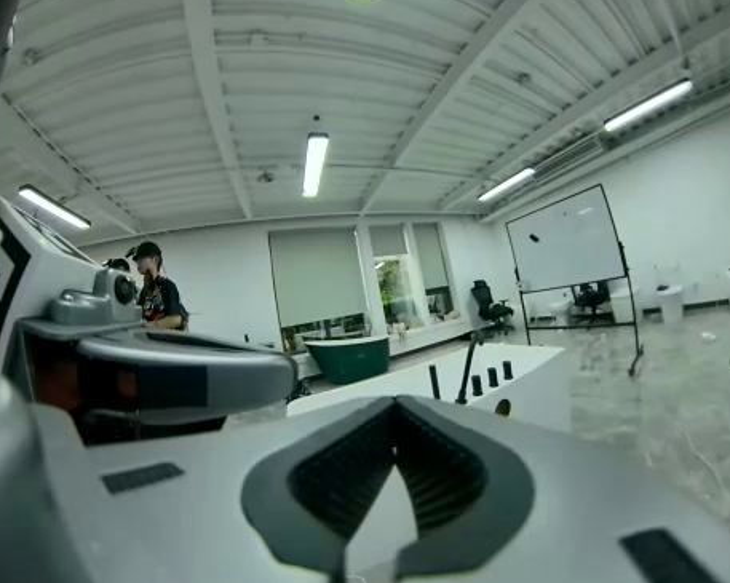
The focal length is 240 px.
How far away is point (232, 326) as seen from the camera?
3.574 metres

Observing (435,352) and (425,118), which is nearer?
(425,118)

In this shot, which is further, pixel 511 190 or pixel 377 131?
pixel 511 190

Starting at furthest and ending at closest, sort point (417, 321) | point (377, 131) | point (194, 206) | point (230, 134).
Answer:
point (417, 321) → point (194, 206) → point (377, 131) → point (230, 134)

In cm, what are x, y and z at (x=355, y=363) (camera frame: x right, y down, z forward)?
(-14.4, 99.6, 331.6)

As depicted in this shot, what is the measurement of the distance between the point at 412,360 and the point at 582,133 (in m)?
4.393

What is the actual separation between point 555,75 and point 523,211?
3.140 metres

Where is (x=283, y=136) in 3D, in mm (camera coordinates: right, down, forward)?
(-879, -1567, 2186)

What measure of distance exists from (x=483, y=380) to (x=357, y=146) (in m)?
2.686

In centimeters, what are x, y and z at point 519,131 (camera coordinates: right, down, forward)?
(194.2, -206.0, 233.1)

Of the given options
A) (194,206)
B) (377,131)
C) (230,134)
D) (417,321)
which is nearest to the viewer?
(230,134)

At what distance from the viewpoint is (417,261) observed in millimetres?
4587

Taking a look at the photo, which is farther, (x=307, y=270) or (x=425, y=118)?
(x=307, y=270)

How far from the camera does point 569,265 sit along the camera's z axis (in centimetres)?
191.4

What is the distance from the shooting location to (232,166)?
224.3 centimetres

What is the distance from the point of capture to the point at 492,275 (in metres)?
4.894

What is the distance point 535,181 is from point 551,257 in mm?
2216

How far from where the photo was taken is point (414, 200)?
4.391 m

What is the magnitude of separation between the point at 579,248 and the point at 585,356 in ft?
4.073

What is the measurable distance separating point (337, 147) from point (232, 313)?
284.0cm

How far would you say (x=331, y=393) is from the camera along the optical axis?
1402 mm

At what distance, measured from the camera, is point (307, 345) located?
3.350 metres

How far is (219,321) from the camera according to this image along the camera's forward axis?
351.5 centimetres
